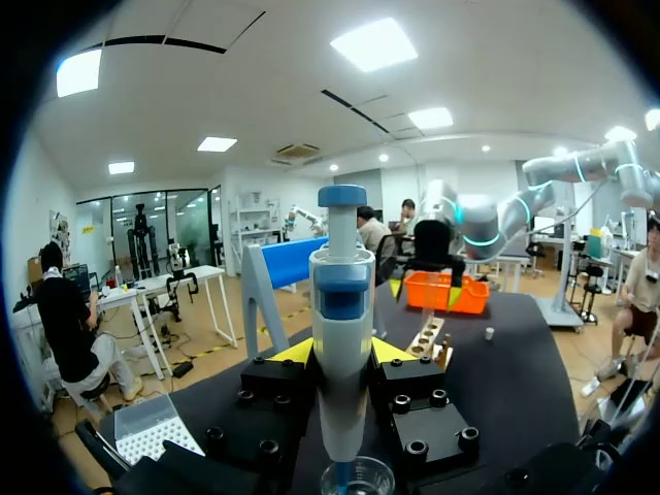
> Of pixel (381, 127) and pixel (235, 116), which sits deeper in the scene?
pixel (381, 127)
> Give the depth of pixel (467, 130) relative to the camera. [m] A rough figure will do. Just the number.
2.9
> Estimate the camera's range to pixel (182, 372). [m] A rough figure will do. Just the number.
1.2
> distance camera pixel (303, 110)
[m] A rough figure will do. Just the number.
2.5
